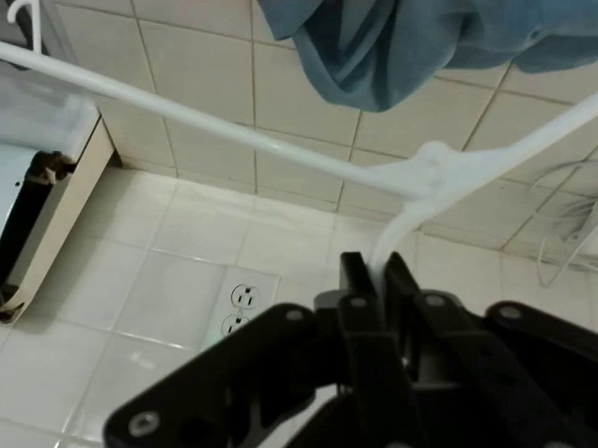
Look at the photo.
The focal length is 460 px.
[request] Compute the norm of the vector from the surface at (577, 68) to the surface at (581, 307). Measure in inches. Digits only.
[reply] 13.6
[request] Depth-wise, which is further back, the surface at (534, 246) or the surface at (187, 80)?
[reply] surface at (534, 246)
[request] Find the distance between the surface at (132, 365) and the camera. Measure in inches. Digits only.
[reply] 20.1
